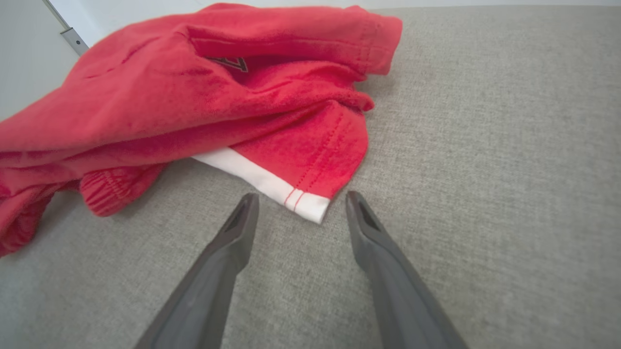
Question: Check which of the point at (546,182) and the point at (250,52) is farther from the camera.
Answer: The point at (250,52).

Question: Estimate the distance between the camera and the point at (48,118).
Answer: Approximately 9.8 cm.

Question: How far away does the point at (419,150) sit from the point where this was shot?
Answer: Approximately 10.8 cm.

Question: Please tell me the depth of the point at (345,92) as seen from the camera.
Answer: Approximately 11.5 cm.

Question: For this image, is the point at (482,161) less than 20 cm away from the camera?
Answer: Yes.

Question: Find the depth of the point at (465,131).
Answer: Approximately 10.9 cm.

